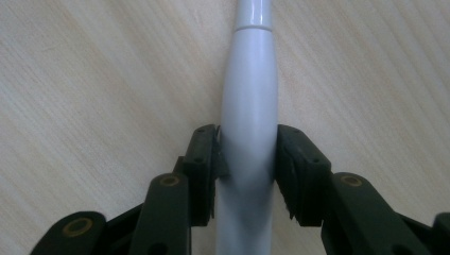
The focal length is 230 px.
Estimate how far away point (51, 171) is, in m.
0.117
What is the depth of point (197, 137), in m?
0.087
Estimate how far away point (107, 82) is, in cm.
11.3
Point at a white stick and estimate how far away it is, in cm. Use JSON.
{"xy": [251, 97], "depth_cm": 8.3}
